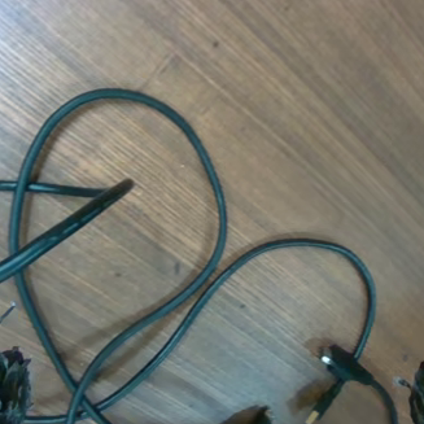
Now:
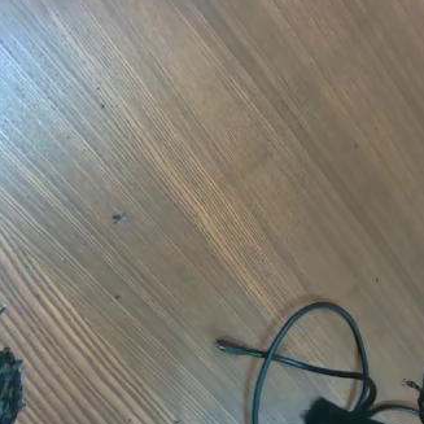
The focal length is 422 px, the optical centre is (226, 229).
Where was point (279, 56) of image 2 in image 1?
out of view
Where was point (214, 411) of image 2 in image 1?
out of view
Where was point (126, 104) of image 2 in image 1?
out of view
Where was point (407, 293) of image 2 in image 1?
[279, 64]
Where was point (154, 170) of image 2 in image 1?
out of view
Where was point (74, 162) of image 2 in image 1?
out of view
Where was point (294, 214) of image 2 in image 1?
out of view
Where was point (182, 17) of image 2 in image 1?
out of view
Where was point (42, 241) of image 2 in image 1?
out of view
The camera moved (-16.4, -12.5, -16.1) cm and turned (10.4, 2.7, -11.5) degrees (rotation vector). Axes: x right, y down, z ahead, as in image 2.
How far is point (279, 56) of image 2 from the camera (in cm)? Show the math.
Same point in image 1: out of view, so can't triangulate
Depth by eye ≈ 40.6 cm
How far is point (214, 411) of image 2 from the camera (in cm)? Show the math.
Same point in image 1: out of view, so can't triangulate
Depth by eye ≈ 38.0 cm
